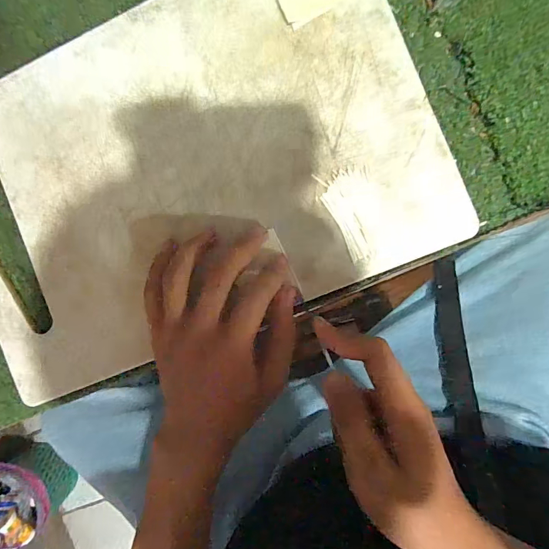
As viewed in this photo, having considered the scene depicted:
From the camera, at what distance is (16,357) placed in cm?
30.0

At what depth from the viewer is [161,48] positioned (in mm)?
293

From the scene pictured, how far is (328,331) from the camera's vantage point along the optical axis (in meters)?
0.271

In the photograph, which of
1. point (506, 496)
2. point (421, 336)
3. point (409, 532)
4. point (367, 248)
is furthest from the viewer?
point (421, 336)

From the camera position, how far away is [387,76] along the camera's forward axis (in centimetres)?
28.1

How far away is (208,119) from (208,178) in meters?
0.040

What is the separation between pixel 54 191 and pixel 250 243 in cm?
15.4

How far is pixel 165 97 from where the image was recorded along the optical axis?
0.291 meters

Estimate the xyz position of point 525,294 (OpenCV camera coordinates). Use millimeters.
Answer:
(269, 23, 458)

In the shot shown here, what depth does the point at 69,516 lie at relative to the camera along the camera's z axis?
1.420 m

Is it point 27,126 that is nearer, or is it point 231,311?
point 231,311

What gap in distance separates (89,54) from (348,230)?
0.224 m

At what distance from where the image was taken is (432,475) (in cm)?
22.5

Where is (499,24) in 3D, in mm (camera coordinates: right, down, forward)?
(144, -160, 284)

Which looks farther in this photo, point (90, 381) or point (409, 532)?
point (90, 381)

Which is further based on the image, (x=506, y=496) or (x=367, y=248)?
(x=506, y=496)

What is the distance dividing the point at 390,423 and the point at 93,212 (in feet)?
0.805

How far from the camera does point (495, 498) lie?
386mm

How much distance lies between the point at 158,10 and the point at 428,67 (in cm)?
19.0

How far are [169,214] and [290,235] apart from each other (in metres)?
0.086

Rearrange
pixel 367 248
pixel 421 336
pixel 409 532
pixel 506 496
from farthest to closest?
pixel 421 336 > pixel 506 496 > pixel 367 248 > pixel 409 532

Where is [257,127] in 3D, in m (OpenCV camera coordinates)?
(-0.013, -0.100, 0.287)

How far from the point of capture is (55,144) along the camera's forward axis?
29.9 centimetres
